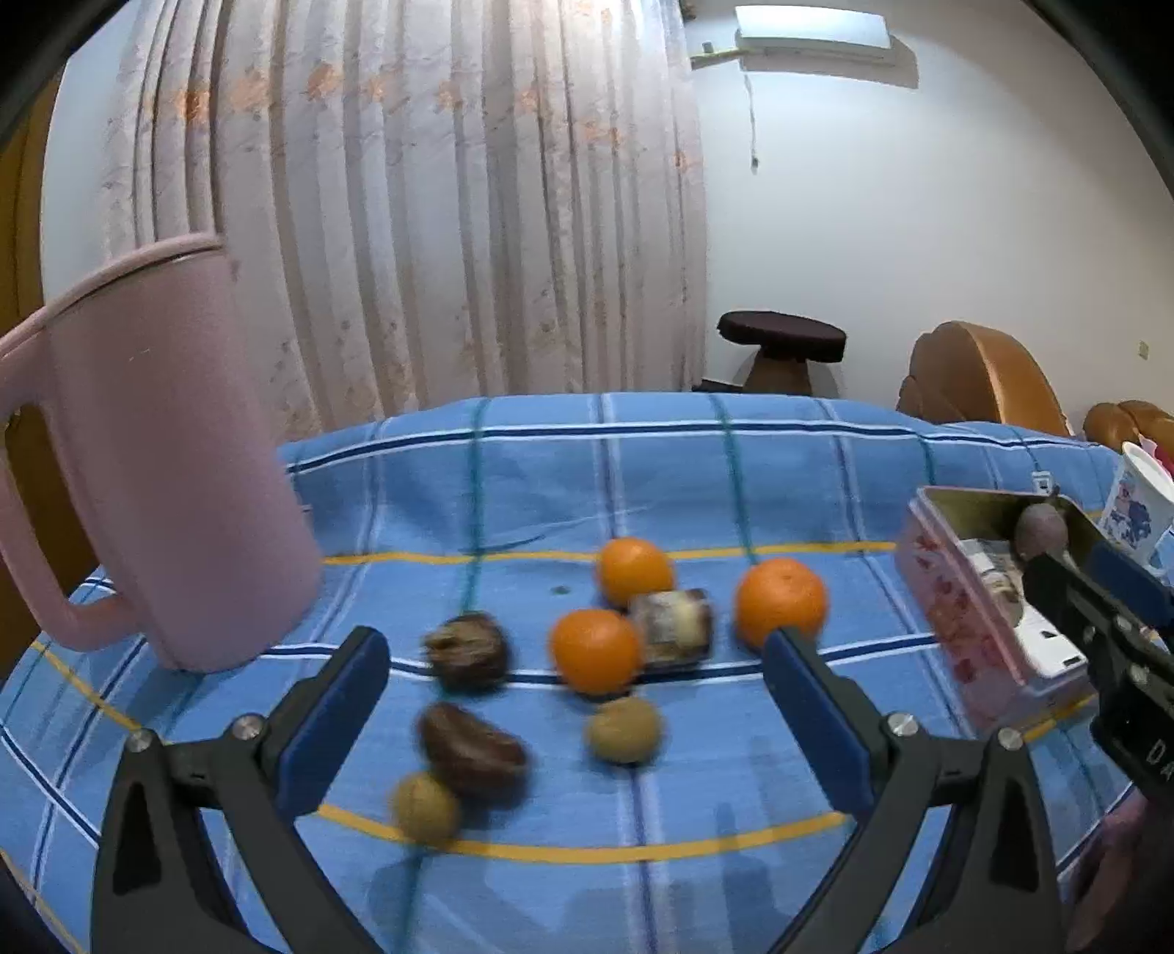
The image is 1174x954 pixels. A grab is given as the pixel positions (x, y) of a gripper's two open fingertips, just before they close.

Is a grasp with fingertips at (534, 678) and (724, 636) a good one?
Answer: Yes

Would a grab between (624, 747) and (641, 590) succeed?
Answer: No

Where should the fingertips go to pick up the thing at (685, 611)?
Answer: [[531, 666], [723, 633]]

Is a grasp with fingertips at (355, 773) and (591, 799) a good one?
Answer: Yes

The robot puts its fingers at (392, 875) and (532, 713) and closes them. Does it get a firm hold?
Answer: Yes

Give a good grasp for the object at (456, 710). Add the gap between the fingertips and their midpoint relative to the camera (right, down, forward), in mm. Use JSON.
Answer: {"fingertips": [[392, 740], [558, 817]], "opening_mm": 71, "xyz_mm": [-38, 99, 135]}

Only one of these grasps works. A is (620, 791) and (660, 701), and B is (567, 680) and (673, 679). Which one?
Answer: A

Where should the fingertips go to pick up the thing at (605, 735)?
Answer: [[556, 743], [692, 727]]

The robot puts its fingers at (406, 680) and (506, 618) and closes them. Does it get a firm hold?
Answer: Yes

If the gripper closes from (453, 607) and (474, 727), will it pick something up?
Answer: No

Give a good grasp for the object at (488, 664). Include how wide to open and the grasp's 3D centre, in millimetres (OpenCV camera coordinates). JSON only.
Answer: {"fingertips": [[395, 707], [535, 616]], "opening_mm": 79, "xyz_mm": [-46, 70, 186]}

